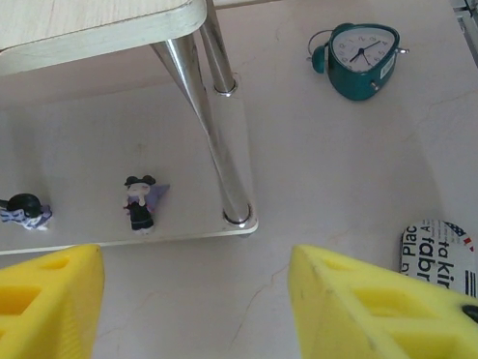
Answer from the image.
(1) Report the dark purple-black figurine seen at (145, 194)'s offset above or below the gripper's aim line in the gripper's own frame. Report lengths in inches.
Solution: 7 down
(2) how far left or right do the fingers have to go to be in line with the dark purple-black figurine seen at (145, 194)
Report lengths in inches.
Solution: 2 to the left
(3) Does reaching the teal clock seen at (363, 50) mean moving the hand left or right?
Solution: right
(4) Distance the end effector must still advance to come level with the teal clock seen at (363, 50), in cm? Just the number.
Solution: 39
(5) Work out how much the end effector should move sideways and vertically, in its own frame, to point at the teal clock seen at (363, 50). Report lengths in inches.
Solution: 8 to the right / 2 down
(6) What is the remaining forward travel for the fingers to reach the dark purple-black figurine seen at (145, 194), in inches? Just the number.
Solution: 10
